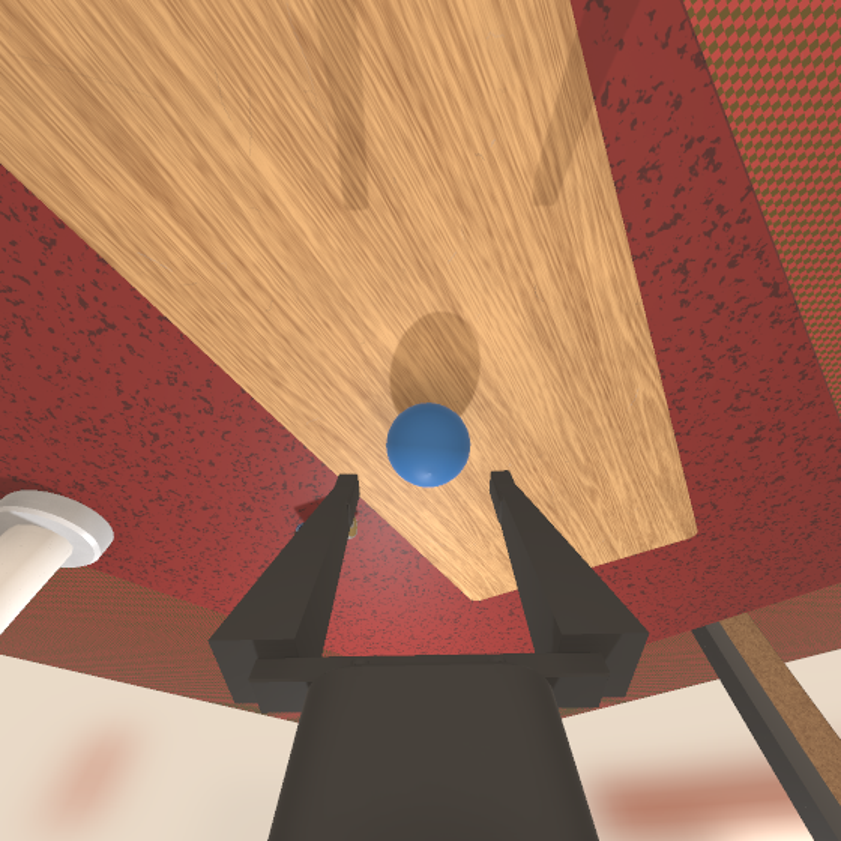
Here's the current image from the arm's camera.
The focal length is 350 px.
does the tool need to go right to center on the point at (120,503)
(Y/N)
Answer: N.
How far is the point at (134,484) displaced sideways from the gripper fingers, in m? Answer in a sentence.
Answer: The TCP must translate sideways to align with the point at (134,484), by 0.247 m left.
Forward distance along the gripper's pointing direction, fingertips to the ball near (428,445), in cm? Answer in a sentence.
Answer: Depth-wise, along the approach, the ball near (428,445) lies in front of the fingers by 3.5 cm.
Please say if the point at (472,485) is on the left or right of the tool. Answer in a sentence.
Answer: The point at (472,485) lies to the gripper's right.
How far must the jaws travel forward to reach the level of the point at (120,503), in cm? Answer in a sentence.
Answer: The point at (120,503) lies ahead of the gripper tips, along the gripper axis, by 10.6 cm.
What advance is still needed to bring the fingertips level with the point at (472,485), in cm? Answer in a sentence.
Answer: The approach depth from the fingertips to the point at (472,485) is about 10.2 cm.
